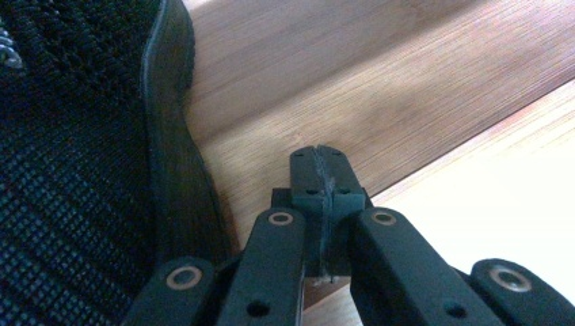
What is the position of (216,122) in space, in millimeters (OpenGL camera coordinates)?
(-33, 19, -137)

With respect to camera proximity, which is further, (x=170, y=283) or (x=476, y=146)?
(x=476, y=146)

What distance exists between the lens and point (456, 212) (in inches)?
4.20

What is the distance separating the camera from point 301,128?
0.13m

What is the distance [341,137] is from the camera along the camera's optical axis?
124mm

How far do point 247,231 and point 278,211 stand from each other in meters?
0.03

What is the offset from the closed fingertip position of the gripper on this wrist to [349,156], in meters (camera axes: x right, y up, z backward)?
(0.015, 0.010, -0.006)

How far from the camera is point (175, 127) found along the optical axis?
0.10 meters

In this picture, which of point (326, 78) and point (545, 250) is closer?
point (545, 250)

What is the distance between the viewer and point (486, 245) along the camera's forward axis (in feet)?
0.33

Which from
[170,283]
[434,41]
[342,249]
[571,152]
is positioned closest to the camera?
[170,283]

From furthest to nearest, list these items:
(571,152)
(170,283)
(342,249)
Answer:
(571,152) → (342,249) → (170,283)

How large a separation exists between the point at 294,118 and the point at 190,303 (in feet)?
0.31

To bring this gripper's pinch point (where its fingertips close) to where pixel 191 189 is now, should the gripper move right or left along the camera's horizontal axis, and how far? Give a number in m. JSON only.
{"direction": "left", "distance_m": 0.040}

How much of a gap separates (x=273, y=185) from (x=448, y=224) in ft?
0.22

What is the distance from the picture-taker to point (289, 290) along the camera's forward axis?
5.1 centimetres

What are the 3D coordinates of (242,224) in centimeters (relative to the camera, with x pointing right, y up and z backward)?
(-1.6, -2.1, -10.1)

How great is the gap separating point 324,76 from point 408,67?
3.9cm

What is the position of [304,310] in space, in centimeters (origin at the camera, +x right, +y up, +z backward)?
(0.5, -4.7, -9.3)

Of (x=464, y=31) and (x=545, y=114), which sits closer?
(x=545, y=114)

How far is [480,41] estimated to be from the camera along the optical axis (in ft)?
0.45

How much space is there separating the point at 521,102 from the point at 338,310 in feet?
0.36

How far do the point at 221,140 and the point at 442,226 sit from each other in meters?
0.10

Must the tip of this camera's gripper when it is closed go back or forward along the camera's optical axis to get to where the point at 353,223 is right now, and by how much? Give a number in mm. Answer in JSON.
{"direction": "back", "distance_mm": 38}

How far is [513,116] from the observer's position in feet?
0.40

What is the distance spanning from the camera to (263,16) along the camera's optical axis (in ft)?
0.55

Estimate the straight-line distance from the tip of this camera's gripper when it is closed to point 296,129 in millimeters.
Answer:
28
